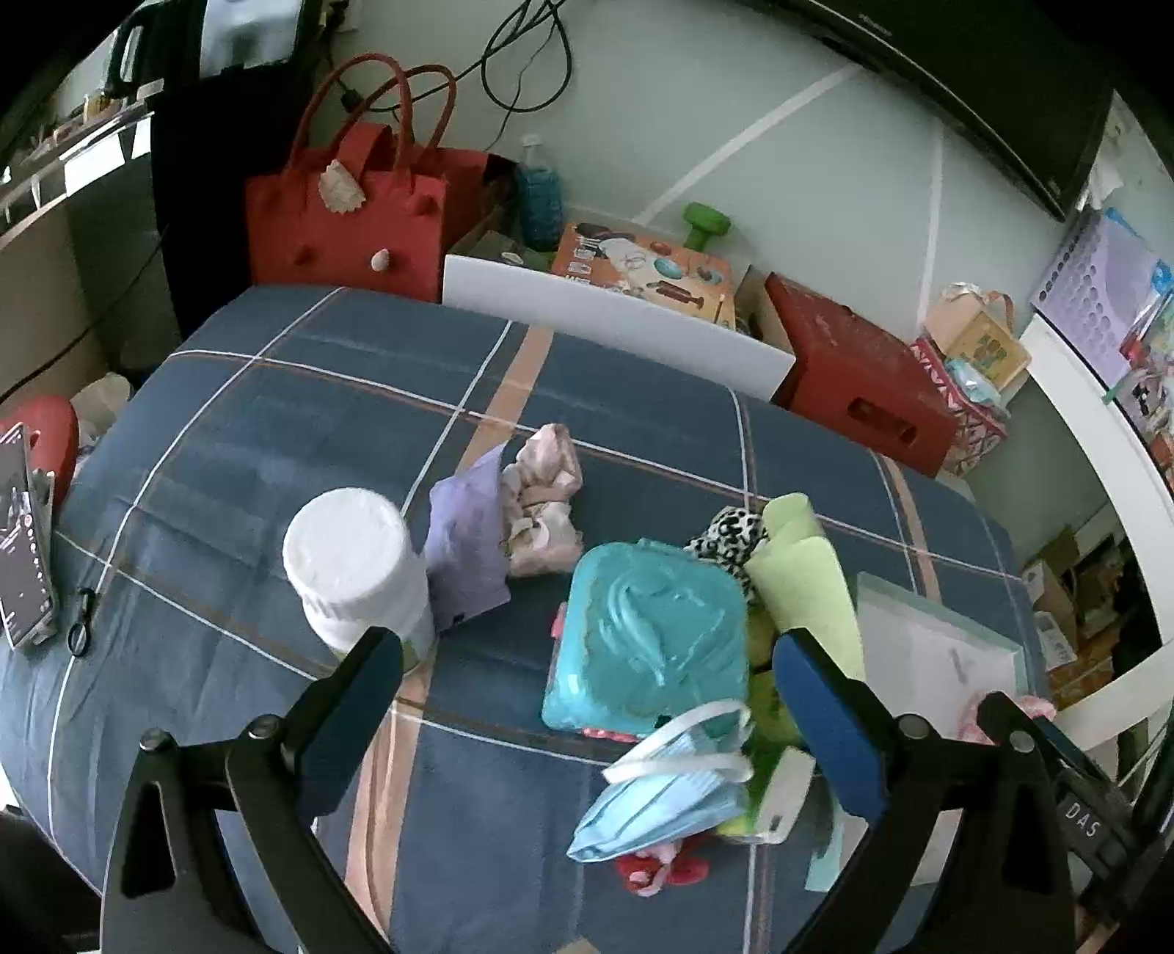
- If the blue face mask is to end up where the white-capped jar is now, must it go left or right in the camera view?
- Left.
- If the red box at <859, 375> were shoved to the left across the picture, would it head toward the middle or the edge?
- The middle.
